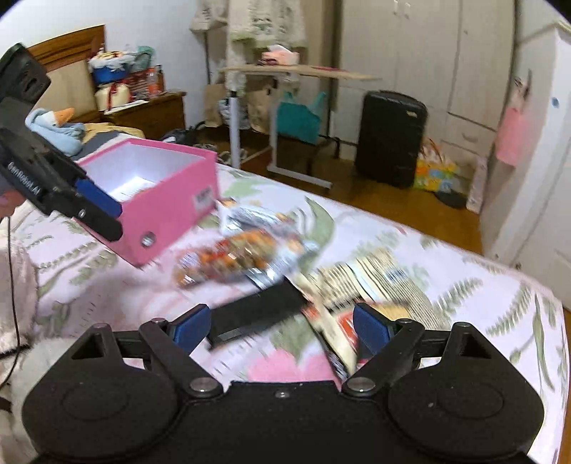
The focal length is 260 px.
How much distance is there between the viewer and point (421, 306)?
10.56 inches

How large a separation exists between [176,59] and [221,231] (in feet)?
5.654

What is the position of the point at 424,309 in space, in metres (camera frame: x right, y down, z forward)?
(0.160, 0.068, 0.266)

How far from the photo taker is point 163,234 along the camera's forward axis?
38.6 cm

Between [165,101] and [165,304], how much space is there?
129.4 cm

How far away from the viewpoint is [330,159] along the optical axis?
1701 millimetres

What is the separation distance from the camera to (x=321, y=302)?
30.1 centimetres

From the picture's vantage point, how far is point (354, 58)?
1.249m

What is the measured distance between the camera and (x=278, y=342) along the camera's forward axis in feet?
0.930

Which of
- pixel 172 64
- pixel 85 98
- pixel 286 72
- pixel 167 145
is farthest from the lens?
pixel 172 64

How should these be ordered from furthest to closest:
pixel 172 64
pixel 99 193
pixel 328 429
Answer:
1. pixel 172 64
2. pixel 99 193
3. pixel 328 429

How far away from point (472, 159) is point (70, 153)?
6.832ft

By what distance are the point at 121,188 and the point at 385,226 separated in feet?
1.940

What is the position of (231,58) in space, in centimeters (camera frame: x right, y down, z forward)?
(-27.9, -105.5, 118.2)

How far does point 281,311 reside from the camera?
294 mm

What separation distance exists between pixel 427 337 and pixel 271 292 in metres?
0.244

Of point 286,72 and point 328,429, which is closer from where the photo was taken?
point 328,429

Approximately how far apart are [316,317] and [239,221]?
0.684 feet

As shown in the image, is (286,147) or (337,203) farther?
(286,147)

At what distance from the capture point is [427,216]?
4.155 feet

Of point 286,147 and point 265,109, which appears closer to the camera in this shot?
point 265,109

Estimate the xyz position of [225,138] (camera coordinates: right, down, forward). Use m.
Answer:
(-0.421, -0.829, 1.852)

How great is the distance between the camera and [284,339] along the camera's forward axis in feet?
0.937
